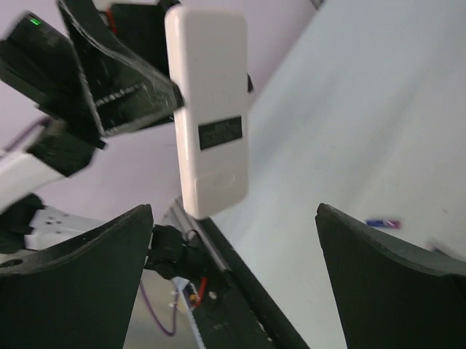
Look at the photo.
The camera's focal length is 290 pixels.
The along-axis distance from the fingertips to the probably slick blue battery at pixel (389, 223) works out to 10.8 cm.
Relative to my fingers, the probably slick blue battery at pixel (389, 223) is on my right.
